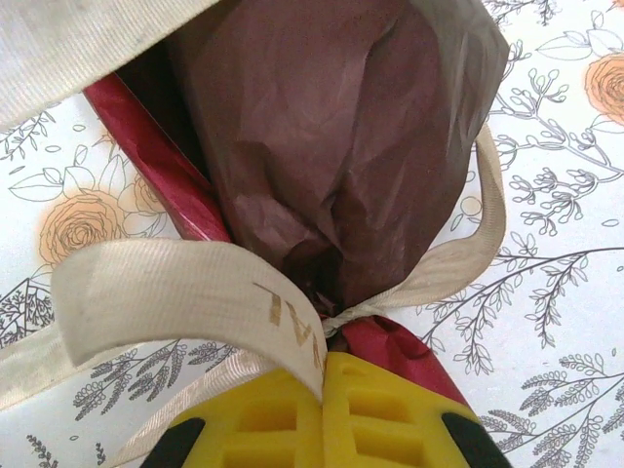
the maroon paper at (341,146) range from camera = 8.9 centimetres
more remote of the spot at pixel (245,200) and the spot at pixel (47,180) = the spot at pixel (47,180)
3D dist the maroon paper at (341,146) to the cream ribbon at (167,297) = 5.3 centimetres
d(the spot at pixel (346,133), the spot at pixel (245,200)) = 3.0 centimetres
the cream ribbon at (167,297) camera distance = 5.6 centimetres
